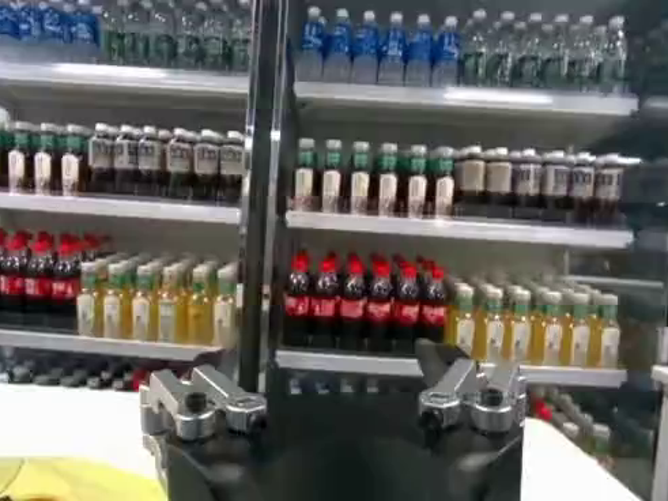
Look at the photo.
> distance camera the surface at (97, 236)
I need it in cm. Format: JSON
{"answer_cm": 140}
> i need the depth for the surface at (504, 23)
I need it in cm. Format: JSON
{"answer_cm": 125}
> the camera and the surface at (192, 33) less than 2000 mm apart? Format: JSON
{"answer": true}
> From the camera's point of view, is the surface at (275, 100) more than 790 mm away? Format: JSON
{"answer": true}
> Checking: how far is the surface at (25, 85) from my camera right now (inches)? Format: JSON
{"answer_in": 49}
